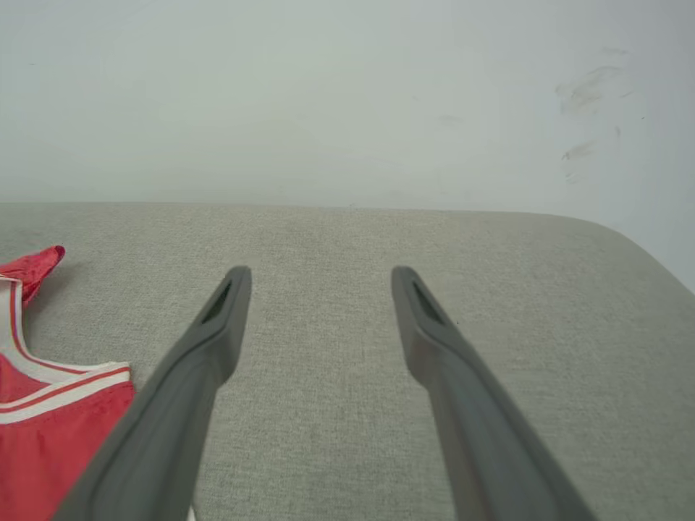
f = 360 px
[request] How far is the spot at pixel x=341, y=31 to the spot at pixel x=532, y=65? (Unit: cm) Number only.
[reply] 27.5
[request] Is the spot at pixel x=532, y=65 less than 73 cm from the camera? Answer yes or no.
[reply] yes
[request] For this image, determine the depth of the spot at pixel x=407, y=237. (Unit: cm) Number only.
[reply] 38.7
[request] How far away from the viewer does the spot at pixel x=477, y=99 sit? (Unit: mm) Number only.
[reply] 537
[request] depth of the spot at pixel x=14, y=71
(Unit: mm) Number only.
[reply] 499
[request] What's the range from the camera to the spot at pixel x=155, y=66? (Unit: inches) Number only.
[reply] 19.8
